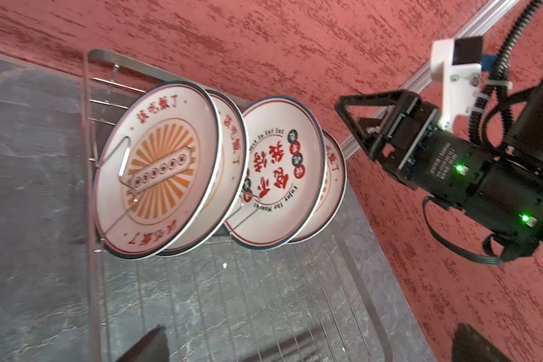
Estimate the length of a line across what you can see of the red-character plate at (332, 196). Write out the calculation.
Physical size ≈ 13.3 cm
Edges: (311, 237), (338, 145)
Apparent size = √((338 − 311)² + (237 − 145)²) = 96 px
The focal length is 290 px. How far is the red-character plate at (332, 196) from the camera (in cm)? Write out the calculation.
Distance = focal length × physical size / apparent size = 290 × 13.3 / 96 = 40.2 cm
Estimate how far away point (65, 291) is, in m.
0.274
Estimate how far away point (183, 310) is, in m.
0.335
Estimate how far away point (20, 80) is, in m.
0.356
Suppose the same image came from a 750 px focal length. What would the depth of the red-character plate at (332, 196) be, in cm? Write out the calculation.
Distance = focal length × physical size / apparent size = 750 × 13.3 / 96 = 103.9 cm
